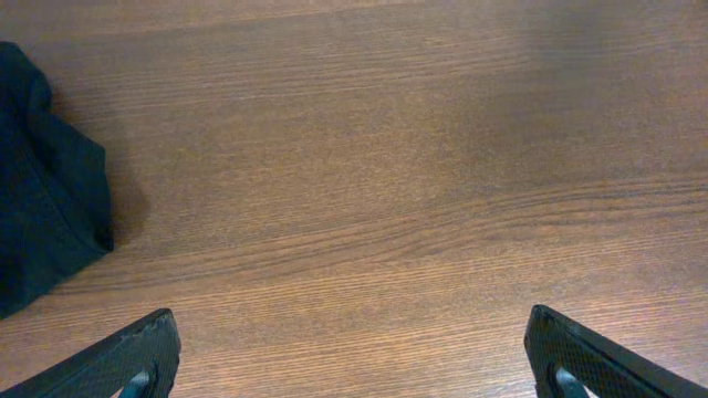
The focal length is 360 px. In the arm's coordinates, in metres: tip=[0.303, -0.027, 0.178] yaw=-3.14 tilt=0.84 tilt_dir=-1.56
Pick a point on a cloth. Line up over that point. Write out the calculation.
Cloth: at (55, 195)
Where the gripper would land: (356, 338)
Gap right in the image: about -0.226 m
Gap up in the image: about 0.096 m
Image right, in the arm's axes = (cos(yaw), sin(yaw)) = (cos(-3.14), sin(-3.14)) = (-1.000, -0.002)
Image up, in the arm's axes = (-sin(yaw), cos(yaw)) = (0.002, -1.000)
Move = gap right * image right + gap up * image up = -0.226 * (-1.000, -0.002) + 0.096 * (0.002, -1.000) = (0.226, -0.096) m
New position = tip + move = (0.303, -0.027) + (0.226, -0.096) = (0.529, -0.123) m
Length of the move = sqrt(0.226^2 + (-0.096)^2) = 0.246 m
Lined up to begin with (within 0.02 m)? 0.246 >= 0.02, so no
